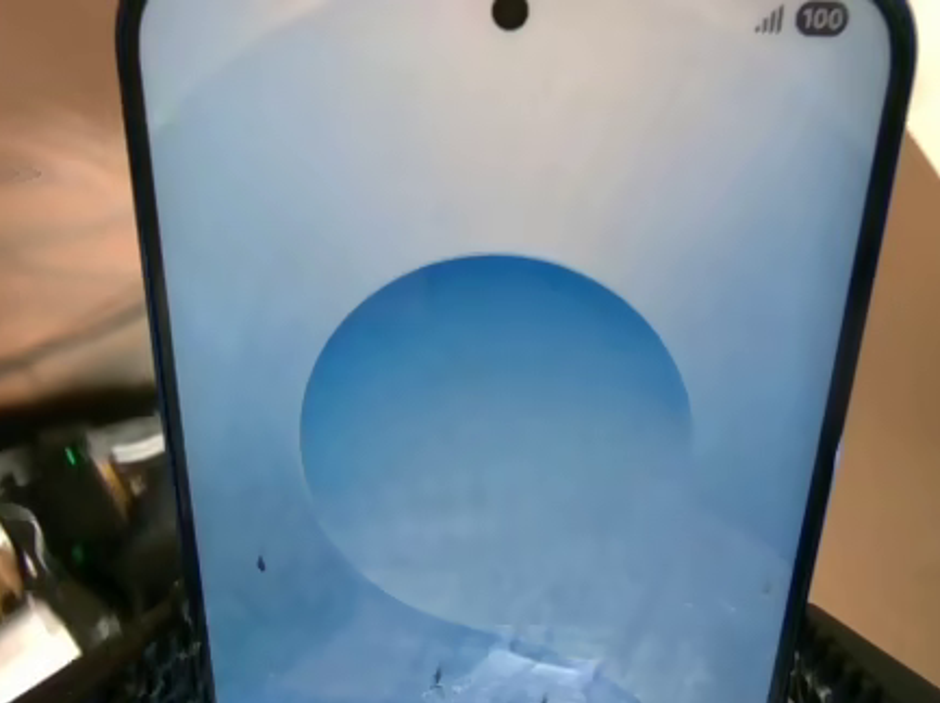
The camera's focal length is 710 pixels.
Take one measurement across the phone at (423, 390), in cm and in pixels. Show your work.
Actual span ≈ 7.4 cm
Endpoints: (161, 390), (849, 390)
Apparent span = 849 - 161 = 688 px
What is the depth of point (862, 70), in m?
0.06
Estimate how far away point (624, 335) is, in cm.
7.3
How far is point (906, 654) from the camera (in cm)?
84.9
